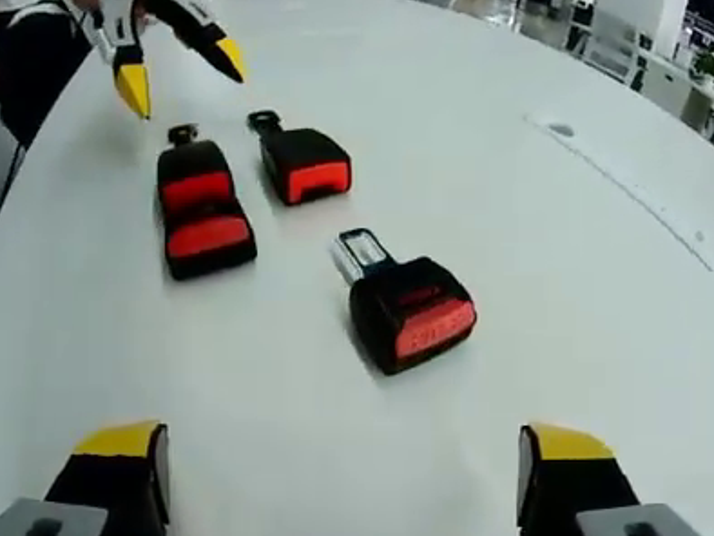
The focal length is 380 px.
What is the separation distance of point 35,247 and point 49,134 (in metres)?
0.257

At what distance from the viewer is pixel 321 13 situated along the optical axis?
810 mm

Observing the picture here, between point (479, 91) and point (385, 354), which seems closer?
point (385, 354)

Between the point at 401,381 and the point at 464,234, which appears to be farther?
the point at 464,234

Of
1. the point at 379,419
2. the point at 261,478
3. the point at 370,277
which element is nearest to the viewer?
the point at 261,478

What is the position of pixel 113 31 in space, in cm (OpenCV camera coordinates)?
(-20.7, -20.8, 23.6)

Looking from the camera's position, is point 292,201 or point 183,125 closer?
point 292,201

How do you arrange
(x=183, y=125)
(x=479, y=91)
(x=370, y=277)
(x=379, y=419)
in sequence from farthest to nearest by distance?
1. (x=479, y=91)
2. (x=183, y=125)
3. (x=370, y=277)
4. (x=379, y=419)

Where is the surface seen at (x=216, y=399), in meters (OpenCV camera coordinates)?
(-0.062, 0.059, 0.157)

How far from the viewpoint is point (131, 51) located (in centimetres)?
24.9

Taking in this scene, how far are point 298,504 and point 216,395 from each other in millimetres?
62

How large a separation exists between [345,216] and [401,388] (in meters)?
0.128

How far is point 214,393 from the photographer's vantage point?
0.522 ft

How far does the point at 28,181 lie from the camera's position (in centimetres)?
27.5

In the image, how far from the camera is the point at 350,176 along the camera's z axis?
0.266 m

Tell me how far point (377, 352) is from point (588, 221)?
230 mm

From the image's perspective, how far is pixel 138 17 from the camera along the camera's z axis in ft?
0.874

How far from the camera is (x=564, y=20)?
374.8 cm

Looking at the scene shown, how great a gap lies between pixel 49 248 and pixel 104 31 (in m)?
0.197

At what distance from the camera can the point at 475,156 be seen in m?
0.339

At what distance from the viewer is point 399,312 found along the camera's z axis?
0.169 m

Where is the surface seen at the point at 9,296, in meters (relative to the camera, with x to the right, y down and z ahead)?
(-0.232, 0.019, 0.179)

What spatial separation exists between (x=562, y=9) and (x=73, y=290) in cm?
578.2
